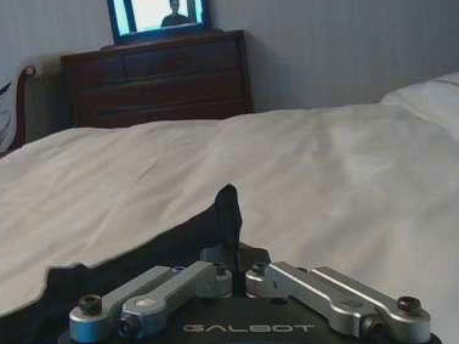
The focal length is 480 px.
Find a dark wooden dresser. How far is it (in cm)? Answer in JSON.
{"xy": [186, 77], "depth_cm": 291.3}
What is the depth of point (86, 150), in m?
1.22
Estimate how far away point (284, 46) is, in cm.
329.5
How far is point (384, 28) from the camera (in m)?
3.19
